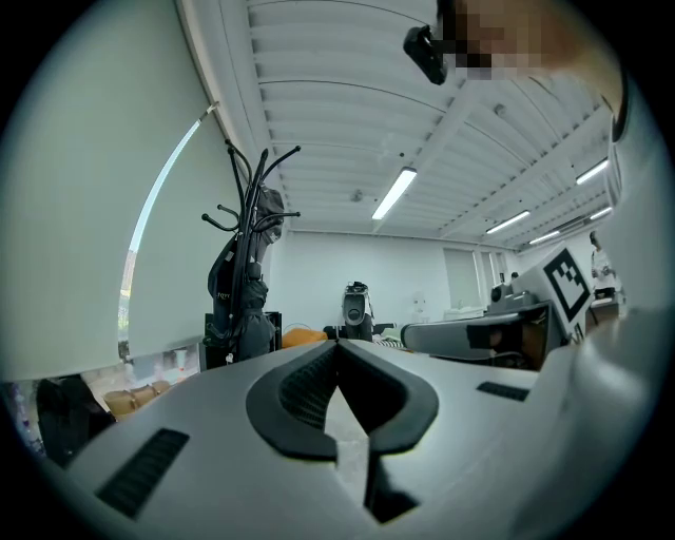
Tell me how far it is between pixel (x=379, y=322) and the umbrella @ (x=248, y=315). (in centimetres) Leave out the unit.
313.4
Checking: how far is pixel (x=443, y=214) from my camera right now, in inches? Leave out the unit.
114.0
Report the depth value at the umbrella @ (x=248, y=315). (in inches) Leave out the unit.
14.2
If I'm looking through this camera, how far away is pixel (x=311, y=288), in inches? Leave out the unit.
123.1
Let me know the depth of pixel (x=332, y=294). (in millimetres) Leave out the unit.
3149
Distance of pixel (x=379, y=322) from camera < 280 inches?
Yep.
